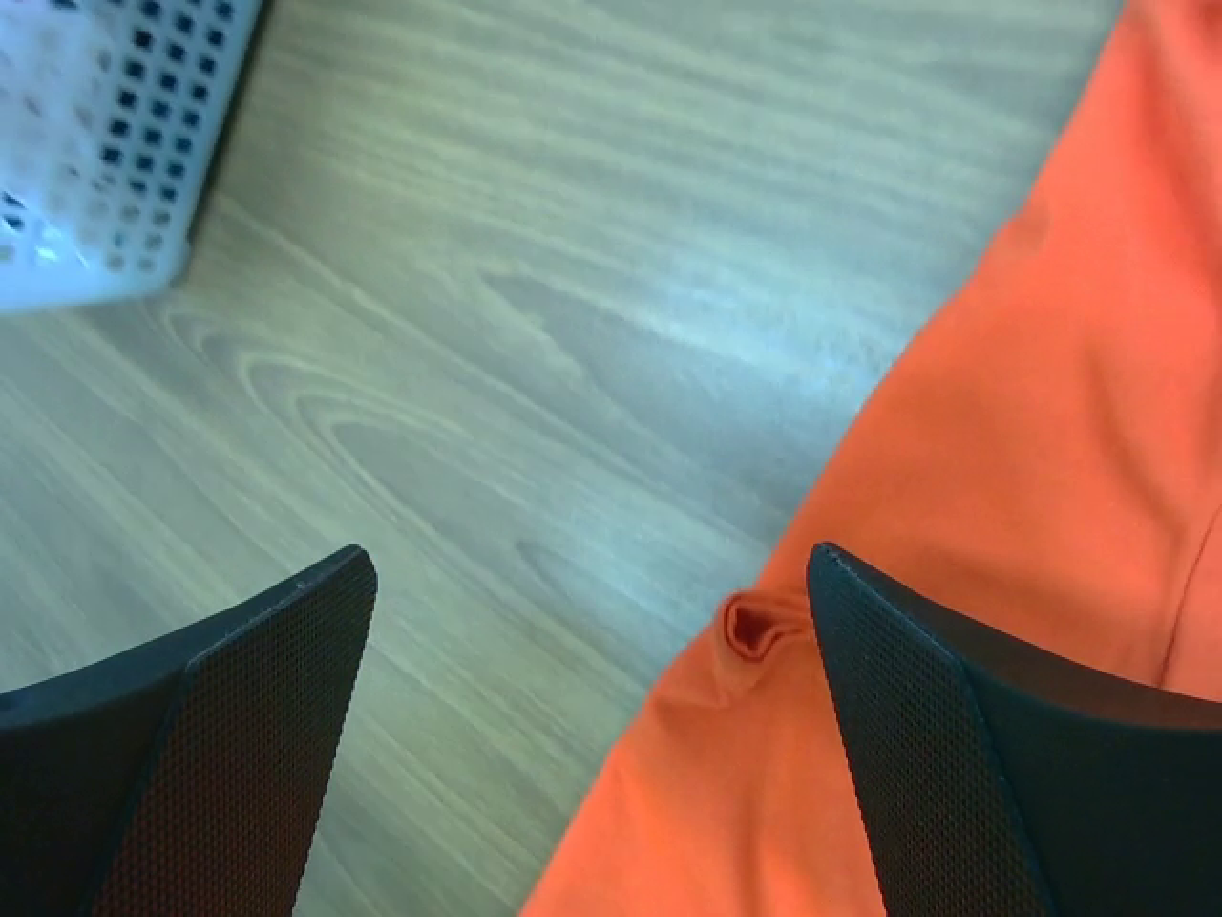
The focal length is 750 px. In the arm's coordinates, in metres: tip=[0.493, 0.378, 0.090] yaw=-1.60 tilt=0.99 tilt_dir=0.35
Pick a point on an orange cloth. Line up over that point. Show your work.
Orange cloth: pixel (1028, 472)
Going straight down, the gripper lands at: (718, 535)
Error right in the picture ≈ 0.077 m
Error up in the picture ≈ 0.016 m
Picture right, in the arm's axes = (cos(yaw), sin(yaw)) = (cos(-1.60), sin(-1.60)) = (-0.029, -1.000)
Picture up, in the arm's axes = (-sin(yaw), cos(yaw)) = (1.000, -0.029)
Move = error right · picture right + error up · picture up = 0.077 · (-0.029, -1.000) + 0.016 · (1.000, -0.029) = (0.014, -0.077) m
Goal = tip + move = (0.493, 0.378) + (0.014, -0.077) = (0.507, 0.301) m
Length of the move = √(0.014² + (-0.077)²) = 0.078 m
Already lined up (within 0.02 m)? 0.078 ≥ 0.02, so no
